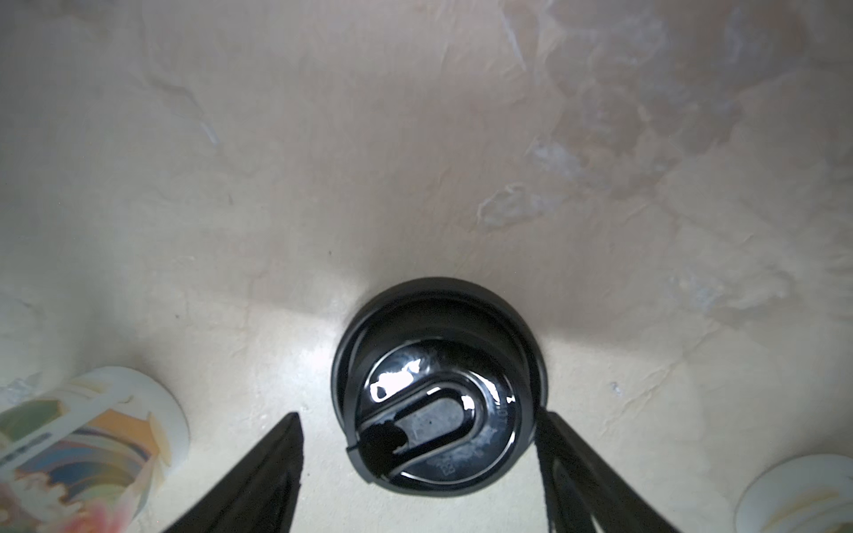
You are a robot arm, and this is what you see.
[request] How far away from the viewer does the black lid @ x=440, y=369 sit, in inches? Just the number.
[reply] 4
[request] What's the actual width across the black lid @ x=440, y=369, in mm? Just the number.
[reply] 91
